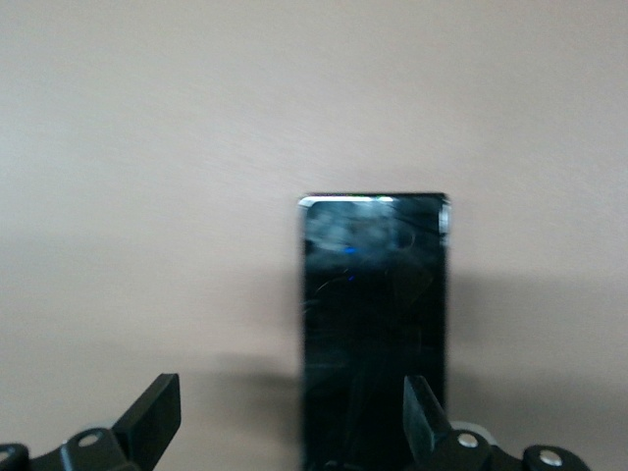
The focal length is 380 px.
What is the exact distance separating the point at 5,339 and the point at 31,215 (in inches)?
2.85

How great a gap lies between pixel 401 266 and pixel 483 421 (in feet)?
0.314

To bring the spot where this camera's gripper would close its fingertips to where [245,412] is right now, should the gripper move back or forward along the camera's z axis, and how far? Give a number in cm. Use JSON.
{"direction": "forward", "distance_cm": 3.9}

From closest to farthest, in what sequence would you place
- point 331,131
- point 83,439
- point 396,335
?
point 83,439 → point 396,335 → point 331,131

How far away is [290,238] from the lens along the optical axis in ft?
0.646

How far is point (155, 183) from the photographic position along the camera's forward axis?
7.95 inches

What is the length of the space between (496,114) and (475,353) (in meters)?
0.119

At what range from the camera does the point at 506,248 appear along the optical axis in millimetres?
187

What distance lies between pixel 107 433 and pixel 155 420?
21mm

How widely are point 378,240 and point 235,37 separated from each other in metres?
0.128

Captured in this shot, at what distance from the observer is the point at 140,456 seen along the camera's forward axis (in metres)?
0.116

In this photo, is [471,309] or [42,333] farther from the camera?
[42,333]

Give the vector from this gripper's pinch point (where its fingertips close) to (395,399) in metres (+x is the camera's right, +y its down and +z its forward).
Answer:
(0.047, 0.011, 0.010)

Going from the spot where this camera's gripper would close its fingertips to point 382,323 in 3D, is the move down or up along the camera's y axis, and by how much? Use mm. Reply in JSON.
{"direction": "up", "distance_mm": 24}

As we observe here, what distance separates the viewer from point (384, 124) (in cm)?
19.0

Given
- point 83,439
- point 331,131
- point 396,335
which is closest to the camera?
point 83,439

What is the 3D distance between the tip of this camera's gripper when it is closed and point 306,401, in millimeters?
21

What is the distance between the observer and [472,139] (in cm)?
18.7

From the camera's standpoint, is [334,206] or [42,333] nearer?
[334,206]

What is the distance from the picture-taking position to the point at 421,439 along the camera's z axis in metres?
0.122

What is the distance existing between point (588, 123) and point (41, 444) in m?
0.337

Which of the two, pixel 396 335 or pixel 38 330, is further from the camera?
pixel 38 330

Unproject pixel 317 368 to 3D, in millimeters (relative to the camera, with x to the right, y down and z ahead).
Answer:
(0, 60, 177)

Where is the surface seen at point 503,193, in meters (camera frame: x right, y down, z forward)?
(0.092, -0.023, 0.186)

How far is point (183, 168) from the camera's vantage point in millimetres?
200

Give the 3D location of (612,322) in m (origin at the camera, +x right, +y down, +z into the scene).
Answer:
(0.145, 0.040, 0.184)

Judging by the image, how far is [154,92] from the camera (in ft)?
0.655
